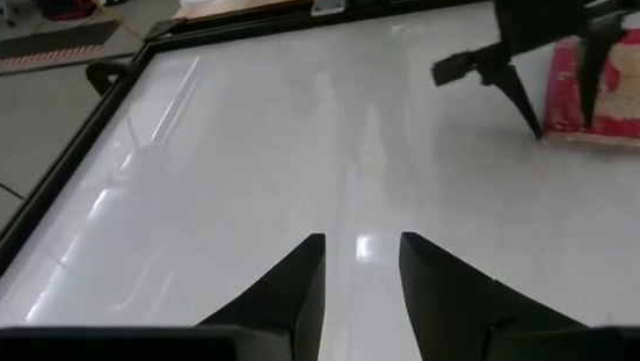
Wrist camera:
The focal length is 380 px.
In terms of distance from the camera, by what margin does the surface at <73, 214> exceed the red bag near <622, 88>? 8.9 centimeters
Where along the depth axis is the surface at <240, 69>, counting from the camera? 54.7 centimeters
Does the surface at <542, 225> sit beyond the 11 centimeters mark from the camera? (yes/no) yes
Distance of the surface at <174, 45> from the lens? 63.6 centimeters
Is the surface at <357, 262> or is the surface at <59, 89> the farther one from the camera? the surface at <59, 89>
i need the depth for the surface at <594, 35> 28.2 centimeters
